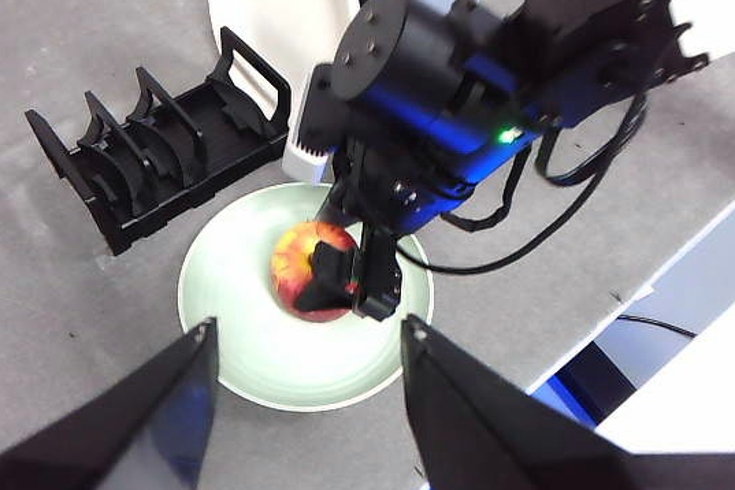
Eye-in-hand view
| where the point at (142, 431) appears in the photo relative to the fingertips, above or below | Below |
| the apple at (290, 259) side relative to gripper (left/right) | Left |
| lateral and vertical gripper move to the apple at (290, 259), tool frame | Left 1 inch / down 5 inches |
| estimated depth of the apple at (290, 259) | 18 inches |
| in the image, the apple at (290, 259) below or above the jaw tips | Above |
